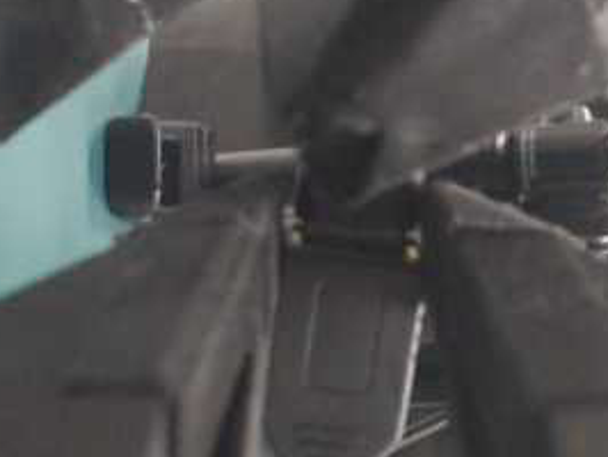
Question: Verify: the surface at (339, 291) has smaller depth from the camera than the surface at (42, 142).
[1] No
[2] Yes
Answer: [2]

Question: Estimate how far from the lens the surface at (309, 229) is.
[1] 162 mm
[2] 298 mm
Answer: [1]

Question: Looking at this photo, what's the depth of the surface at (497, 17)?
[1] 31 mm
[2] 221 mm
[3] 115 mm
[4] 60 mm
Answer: [3]

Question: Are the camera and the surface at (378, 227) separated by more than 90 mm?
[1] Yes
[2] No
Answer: [1]

